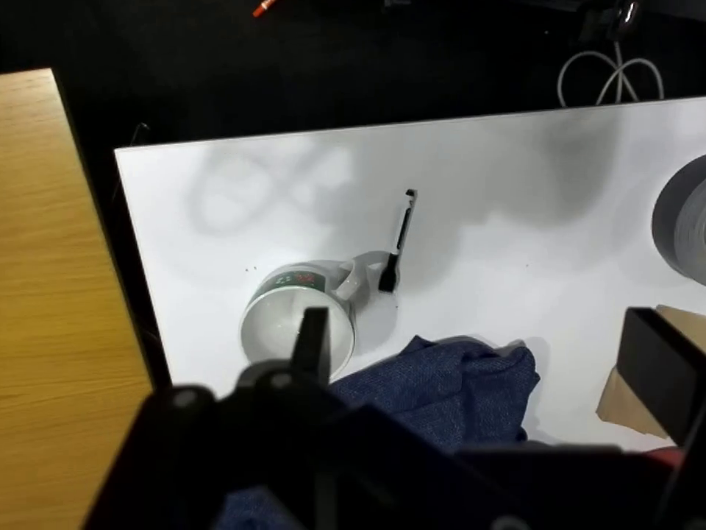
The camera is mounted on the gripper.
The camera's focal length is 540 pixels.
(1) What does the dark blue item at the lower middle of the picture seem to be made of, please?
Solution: Denim or a similar fabric
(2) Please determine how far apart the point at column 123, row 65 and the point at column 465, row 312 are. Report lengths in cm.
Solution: 100.6
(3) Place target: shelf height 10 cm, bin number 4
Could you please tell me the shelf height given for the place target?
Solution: The shelf height given for the place target is 10 cm.
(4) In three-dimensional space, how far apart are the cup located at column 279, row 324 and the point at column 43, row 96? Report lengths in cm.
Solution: 32.9
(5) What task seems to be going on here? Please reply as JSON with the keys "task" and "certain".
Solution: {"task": "a gripper is positioned over a tabletop with several objects, possibly to pick one up", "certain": false}
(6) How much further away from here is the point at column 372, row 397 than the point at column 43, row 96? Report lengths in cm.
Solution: 10.1
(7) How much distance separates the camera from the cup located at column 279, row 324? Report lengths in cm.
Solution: 60.6
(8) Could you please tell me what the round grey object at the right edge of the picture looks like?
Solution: It looks like a roll of grey tape.
